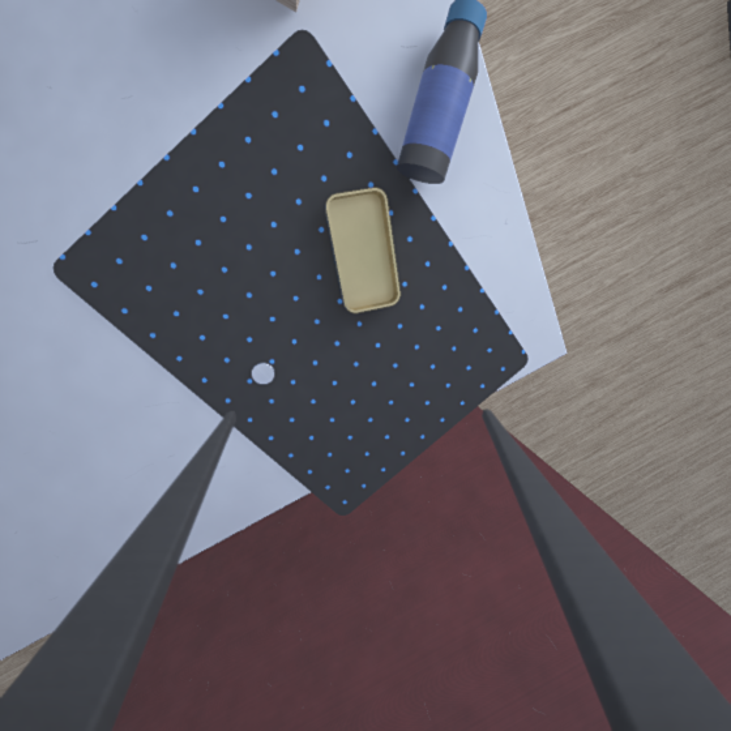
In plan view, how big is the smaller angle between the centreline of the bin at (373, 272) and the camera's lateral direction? 80°.
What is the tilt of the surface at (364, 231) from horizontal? 0°.
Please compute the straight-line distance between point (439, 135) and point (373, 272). 12.0 cm.
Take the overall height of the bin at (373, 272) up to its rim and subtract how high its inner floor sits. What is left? 1.5 cm.
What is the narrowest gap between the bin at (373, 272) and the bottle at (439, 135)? 2.2 cm.
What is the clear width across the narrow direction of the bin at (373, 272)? 5.0 cm.
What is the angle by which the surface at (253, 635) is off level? 90°.
